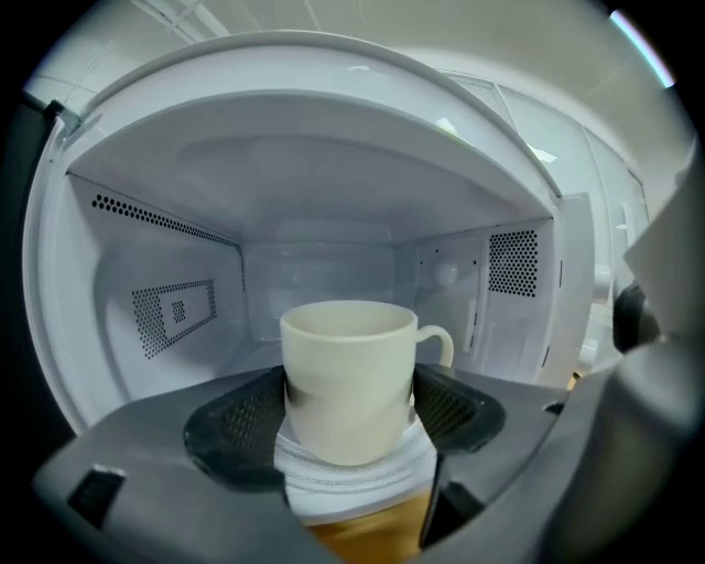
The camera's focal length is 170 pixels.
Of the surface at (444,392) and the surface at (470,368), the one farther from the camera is the surface at (470,368).
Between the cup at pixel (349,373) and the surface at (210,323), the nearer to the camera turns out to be the cup at pixel (349,373).
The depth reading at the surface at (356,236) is 27 cm.
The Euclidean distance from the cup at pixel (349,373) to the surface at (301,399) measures 3 cm.
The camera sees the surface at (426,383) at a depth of 7 cm.
